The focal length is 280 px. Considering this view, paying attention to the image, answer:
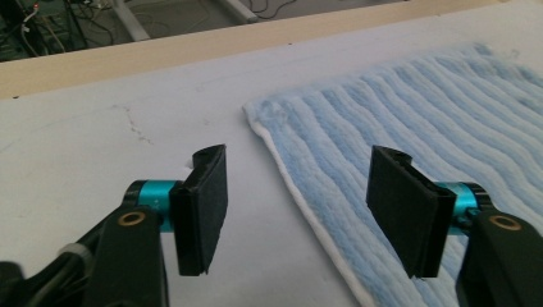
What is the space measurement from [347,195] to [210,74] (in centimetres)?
13.0

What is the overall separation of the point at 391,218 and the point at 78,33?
158.2 cm

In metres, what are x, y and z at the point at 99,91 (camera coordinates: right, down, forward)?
(-0.114, -0.041, 0.183)

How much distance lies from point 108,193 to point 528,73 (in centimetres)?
35.2

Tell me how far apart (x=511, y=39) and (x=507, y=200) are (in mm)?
240

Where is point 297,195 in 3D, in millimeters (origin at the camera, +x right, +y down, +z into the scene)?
(14, 22, 148)

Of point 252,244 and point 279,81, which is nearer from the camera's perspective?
point 252,244

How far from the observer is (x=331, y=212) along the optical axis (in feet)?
0.469

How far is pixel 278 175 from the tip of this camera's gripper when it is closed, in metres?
0.041

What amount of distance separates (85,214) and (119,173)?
0.083ft

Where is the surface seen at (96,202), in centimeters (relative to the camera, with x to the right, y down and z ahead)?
(-8.5, 2.4, 13.4)

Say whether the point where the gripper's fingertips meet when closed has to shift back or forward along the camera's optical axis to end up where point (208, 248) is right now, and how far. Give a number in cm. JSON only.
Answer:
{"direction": "back", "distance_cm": 3.7}

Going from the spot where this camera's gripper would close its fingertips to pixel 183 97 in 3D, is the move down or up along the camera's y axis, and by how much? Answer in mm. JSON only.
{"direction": "up", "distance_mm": 45}

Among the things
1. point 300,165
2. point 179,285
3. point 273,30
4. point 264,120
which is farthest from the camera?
point 273,30

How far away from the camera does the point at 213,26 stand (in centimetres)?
153.5

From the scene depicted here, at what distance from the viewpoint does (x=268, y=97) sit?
195 millimetres

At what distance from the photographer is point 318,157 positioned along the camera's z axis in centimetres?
16.6

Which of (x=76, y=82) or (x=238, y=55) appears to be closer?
(x=76, y=82)

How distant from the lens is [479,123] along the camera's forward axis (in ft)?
0.663

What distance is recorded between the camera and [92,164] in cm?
14.7

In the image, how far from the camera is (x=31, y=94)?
0.176 meters

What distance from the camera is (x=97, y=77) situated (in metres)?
0.196

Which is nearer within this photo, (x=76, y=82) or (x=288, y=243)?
(x=288, y=243)

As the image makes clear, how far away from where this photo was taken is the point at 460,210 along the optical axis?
0.072 m

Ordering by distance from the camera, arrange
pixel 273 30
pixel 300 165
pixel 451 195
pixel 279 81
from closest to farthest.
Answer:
1. pixel 451 195
2. pixel 300 165
3. pixel 279 81
4. pixel 273 30

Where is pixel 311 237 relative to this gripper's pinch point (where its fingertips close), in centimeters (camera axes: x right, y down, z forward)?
(1.0, 3.3, 2.0)

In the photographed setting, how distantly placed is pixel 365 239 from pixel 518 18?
387 mm
